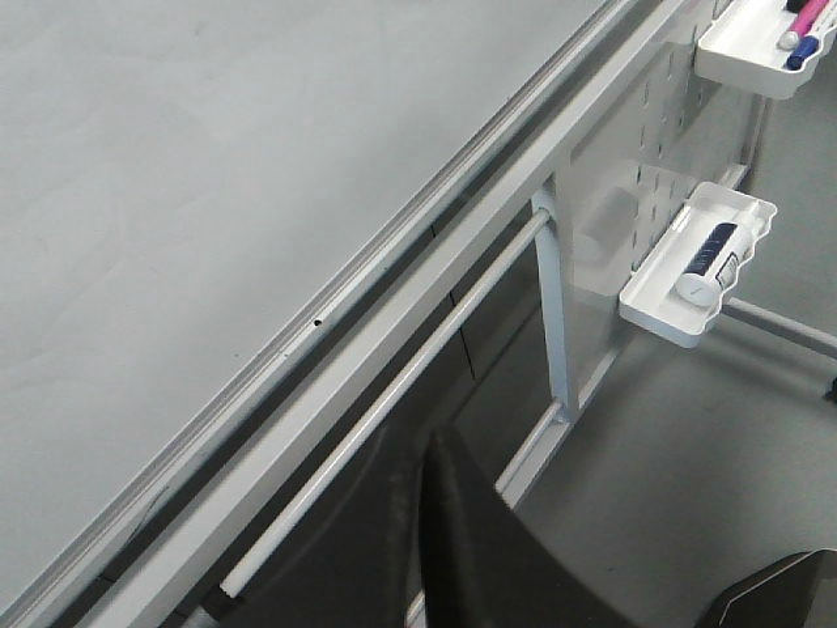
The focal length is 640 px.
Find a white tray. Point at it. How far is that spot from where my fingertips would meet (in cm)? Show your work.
Where the fingertips would meet: pixel (417, 471), depth ≈ 11.6 cm
White tray: pixel (654, 308), depth ≈ 64.1 cm
Ahead = object depth − fingertip depth = 64.1 − 11.6 = 52.5 cm
Right of the fingertips ≈ 23.3 cm
Down from the fingertips ≈ -1.3 cm
Distance = √(ahead² + right² + down²) = √(52.5² + 23.3² + (-1.3)²) = 57.5 cm
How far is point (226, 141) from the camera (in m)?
0.209
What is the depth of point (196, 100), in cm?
19.5
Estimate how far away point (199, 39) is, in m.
0.189
